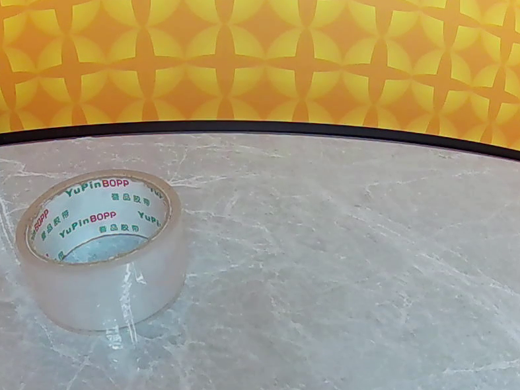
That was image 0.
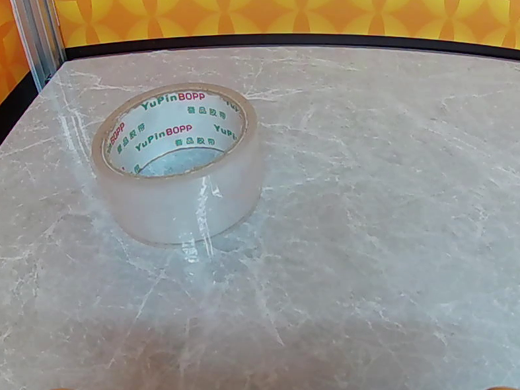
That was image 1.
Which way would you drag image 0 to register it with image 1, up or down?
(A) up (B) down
A
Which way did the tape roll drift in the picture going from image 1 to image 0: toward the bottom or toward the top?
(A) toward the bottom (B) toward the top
A
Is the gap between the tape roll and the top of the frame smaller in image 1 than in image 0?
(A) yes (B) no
A
